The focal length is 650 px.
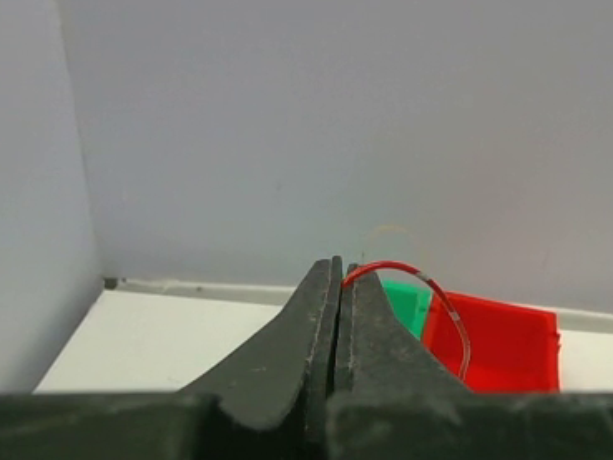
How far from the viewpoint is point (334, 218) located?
2.379 feet

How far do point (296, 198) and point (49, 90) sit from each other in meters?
0.27

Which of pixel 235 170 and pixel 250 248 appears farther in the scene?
pixel 250 248

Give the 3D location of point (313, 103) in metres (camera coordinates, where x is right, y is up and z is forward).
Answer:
(0.008, 0.128, 0.658)

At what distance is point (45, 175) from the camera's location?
2.161 ft

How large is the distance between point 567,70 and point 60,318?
0.58 m

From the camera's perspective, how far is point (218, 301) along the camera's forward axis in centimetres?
74.5

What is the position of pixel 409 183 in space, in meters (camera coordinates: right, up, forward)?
(0.111, 0.050, 0.689)

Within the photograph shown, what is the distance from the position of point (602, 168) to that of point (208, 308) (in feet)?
1.47

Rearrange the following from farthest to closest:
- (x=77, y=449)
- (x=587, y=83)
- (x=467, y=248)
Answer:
(x=467, y=248) > (x=587, y=83) > (x=77, y=449)

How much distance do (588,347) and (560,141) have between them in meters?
0.22

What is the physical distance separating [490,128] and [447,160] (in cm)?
5.5

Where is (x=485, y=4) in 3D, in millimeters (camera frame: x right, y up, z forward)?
(166, 209, 579)

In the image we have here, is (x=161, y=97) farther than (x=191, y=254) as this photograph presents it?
No

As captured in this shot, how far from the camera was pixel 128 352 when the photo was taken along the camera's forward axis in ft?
2.20

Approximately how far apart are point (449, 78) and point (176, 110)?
0.28 metres

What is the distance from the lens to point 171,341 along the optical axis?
686 millimetres

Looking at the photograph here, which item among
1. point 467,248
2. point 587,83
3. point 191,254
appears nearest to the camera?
point 587,83

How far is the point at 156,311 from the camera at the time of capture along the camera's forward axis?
0.73 metres

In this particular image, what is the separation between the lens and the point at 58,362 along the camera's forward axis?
0.66 meters

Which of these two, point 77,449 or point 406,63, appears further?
point 406,63

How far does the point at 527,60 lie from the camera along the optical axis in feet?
1.97

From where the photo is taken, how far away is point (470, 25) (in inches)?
23.29
